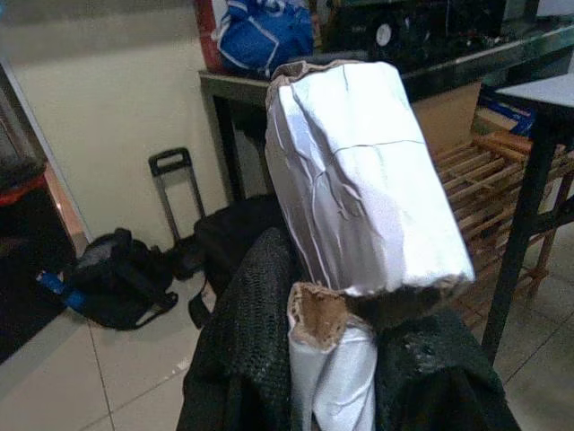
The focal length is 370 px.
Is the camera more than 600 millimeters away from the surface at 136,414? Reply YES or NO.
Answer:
YES.
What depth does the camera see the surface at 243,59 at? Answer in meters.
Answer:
Its depth is about 1.026 meters.
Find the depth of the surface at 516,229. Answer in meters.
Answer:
It's 0.637 meters away.
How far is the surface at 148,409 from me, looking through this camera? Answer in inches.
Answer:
That's 35.1 inches.
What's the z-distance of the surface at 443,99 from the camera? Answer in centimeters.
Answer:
Somewhere near 94.6 centimeters.
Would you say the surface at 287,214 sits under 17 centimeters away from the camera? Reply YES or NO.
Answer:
YES.
